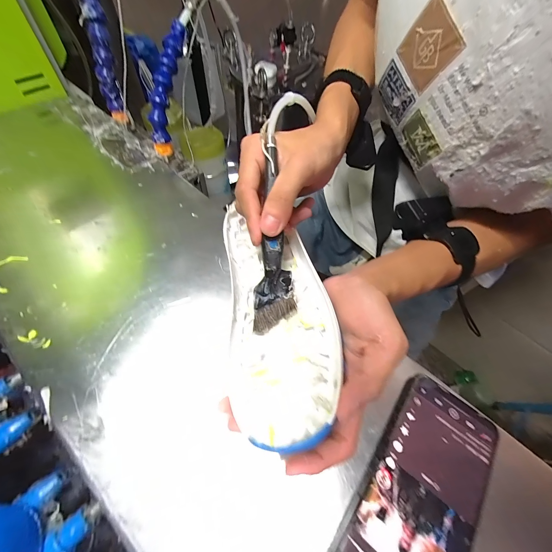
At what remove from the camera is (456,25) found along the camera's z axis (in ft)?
0.61

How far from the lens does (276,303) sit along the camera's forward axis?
0.743 feet

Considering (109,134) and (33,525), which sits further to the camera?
(109,134)

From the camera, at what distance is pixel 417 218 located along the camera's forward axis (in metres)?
0.28

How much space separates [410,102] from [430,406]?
0.880 ft

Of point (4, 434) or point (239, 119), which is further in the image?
point (239, 119)

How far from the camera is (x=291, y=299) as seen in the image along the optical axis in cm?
22.9

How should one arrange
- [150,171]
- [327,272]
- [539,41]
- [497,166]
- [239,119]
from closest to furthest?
1. [539,41]
2. [497,166]
3. [150,171]
4. [327,272]
5. [239,119]

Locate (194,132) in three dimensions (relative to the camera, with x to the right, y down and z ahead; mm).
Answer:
(-140, -246, 457)

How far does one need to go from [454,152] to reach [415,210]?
61 mm

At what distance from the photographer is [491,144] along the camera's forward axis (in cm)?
20.6

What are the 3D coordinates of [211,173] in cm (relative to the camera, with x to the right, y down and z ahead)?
(-11.7, -18.4, 47.9)

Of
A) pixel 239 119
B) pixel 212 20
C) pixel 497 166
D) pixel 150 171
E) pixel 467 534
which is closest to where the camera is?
pixel 467 534

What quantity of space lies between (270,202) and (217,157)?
31.2 cm

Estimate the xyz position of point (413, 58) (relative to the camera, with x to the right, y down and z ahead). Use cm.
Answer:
(11.4, -18.1, 22.0)

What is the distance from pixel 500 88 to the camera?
0.596 ft

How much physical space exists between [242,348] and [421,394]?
0.15m

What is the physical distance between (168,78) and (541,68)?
0.37 meters

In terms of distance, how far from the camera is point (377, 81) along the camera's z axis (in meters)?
0.27

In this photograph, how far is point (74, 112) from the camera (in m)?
0.41

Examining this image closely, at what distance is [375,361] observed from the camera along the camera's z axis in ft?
0.57

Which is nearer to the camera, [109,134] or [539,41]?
[539,41]

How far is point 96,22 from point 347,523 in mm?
572
